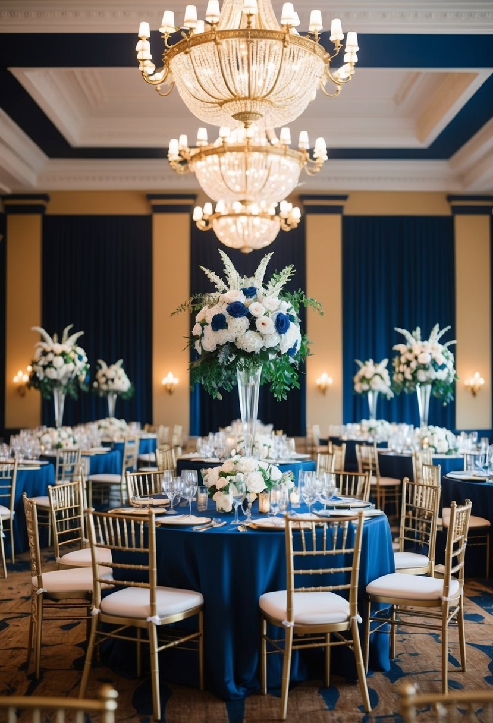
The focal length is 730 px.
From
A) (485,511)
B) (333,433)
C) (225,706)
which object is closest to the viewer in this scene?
(225,706)

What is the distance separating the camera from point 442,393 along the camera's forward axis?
10.1 meters

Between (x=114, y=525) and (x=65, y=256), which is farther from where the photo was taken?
(x=65, y=256)

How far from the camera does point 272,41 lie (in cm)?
538

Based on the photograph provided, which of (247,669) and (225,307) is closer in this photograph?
(247,669)

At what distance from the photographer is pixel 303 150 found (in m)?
8.25

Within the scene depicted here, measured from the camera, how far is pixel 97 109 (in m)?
12.5

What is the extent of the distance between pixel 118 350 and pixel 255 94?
9213mm

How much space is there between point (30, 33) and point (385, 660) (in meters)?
7.46

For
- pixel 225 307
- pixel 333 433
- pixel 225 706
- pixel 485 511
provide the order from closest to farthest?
pixel 225 706, pixel 225 307, pixel 485 511, pixel 333 433

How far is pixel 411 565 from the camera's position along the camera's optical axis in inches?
192

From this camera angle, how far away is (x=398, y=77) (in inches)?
440

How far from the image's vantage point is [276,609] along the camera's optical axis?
3.83 meters

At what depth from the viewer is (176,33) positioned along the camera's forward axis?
368 inches

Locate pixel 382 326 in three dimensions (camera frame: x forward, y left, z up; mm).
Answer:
(14375, -2653, 681)

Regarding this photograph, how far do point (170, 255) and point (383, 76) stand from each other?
518cm

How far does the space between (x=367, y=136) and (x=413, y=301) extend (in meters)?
3.38

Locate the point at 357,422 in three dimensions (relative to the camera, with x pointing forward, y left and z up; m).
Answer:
(14.12, -2.14, -1.17)

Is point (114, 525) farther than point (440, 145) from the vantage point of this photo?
No

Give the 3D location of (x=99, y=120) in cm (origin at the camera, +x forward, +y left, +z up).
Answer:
(1273, 256, 418)

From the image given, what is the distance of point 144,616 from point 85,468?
17.5ft

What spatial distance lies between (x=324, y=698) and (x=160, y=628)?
1.00m

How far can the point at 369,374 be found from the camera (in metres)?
12.3
